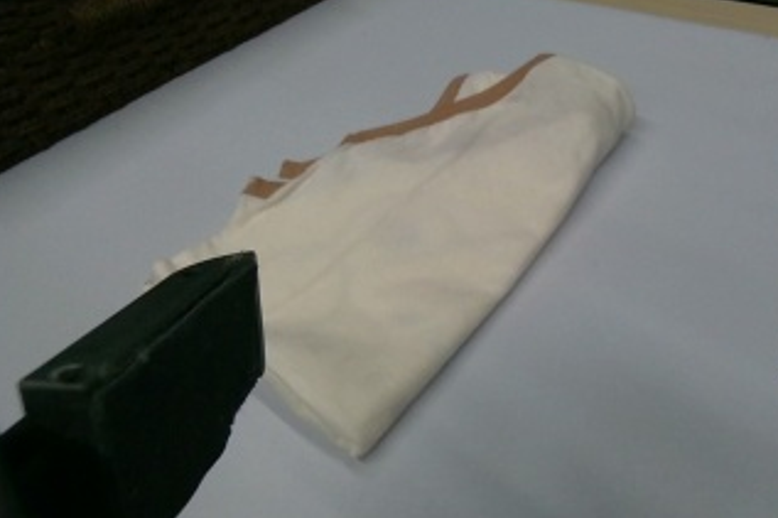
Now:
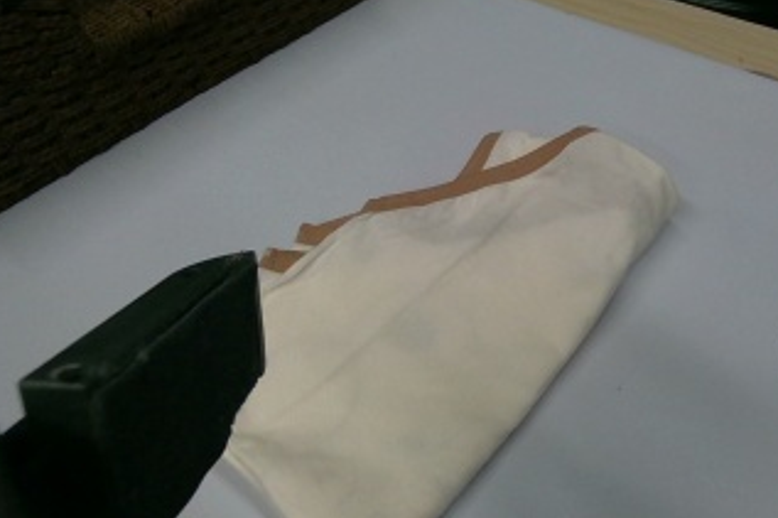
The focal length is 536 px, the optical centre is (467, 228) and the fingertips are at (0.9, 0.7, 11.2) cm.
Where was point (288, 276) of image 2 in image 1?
[273, 200]
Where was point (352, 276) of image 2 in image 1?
[334, 195]
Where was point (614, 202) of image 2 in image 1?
[575, 108]
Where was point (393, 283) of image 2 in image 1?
[375, 196]
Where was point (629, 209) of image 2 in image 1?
[589, 112]
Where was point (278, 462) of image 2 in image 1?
[275, 341]
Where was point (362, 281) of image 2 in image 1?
[344, 198]
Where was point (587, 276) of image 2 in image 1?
[557, 170]
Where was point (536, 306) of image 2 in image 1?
[512, 200]
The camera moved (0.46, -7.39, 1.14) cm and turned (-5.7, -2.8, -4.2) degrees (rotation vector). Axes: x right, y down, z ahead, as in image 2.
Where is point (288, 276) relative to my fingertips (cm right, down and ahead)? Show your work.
Same point in image 1: (273, 200)
Lens distortion: small
Without the rotation = (273, 200) rotated by (5.7, 2.8, 4.2) degrees = (305, 134)
Parallax in y = 134 - 276 = -142 px
Pixels from centre = 134 - 228 = -94 px
Depth = (focal length · move down - pixels from centre · move ahead) / parallax = (536 · (-7.39) - (-94) · 1.14) / (-142) = (-3961.04 - (-107.16)) / (-142) = -3853.88 / (-142) = 27.1 cm
Right of the camera = (x - centre x) · depth / focal length = (288 - 467) · 27.1 / 536 = -9.1 cm
Down from the camera = (y - centre y) · depth / focal length = (276 - 228) · 27.1 / 536 = 2.4 cm
From the fingertips = (right, down, depth) - fingertips = (-9.1, 2.4, 27.1) - (0.9, 0.7, 11.2) = (-10.0, 1.7, 15.9) cm
If I closed now, would that point be between the fingertips? no
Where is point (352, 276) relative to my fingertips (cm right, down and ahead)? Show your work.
Same point in image 1: (334, 195)
Lens distortion: small
Without the rotation = (334, 195) rotated by (5.7, 2.8, 4.2) degrees = (365, 133)
Parallax in y = 133 - 276 = -143 px
Pixels from centre = 133 - 228 = -95 px
Depth = (focal length · move down - pixels from centre · move ahead) / parallax = (536 · (-7.39) - (-95) · 1.14) / (-143) = (-3961.04 - (-108.3)) / (-143) = -3852.74 / (-143) = 26.9 cm
Right of the camera = (x - centre x) · depth / focal length = (352 - 467) · 26.9 / 536 = -5.8 cm
Down from the camera = (y - centre y) · depth / focal length = (276 - 228) · 26.9 / 536 = 2.4 cm
From the fingertips = (right, down, depth) - fingertips = (-5.8, 2.4, 26.9) - (0.9, 0.7, 11.2) = (-6.7, 1.7, 15.7) cm
If I closed now, would that point be between the fingertips? no
